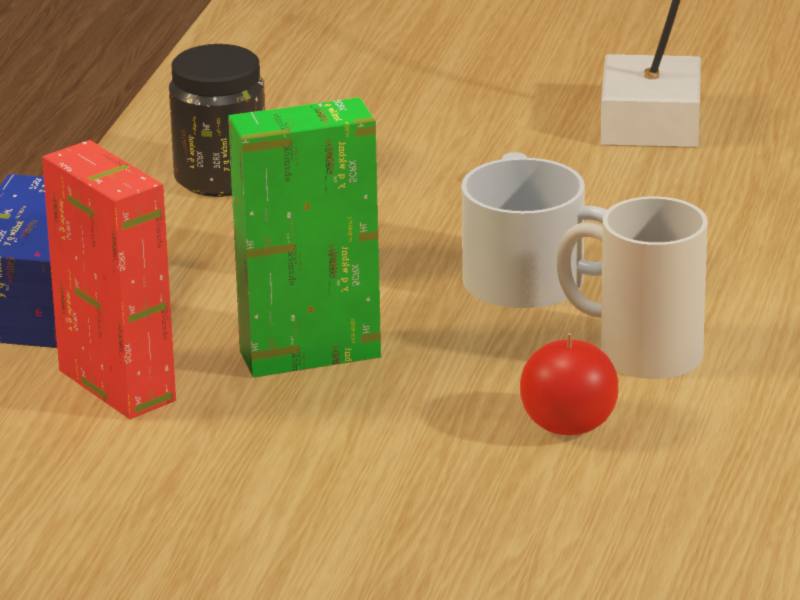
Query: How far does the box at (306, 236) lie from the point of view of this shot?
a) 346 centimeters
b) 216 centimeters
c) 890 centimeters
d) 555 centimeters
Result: b
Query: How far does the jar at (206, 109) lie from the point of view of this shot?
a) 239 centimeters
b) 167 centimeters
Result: a
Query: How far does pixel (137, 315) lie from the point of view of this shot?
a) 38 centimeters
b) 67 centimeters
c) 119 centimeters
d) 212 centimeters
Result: d
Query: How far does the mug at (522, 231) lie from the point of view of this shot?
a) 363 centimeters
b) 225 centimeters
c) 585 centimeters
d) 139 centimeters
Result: b
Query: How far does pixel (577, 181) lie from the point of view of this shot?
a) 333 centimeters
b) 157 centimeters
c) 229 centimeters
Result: c
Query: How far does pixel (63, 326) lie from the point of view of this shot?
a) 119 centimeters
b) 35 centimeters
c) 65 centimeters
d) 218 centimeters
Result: d
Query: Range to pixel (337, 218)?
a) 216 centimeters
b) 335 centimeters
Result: a
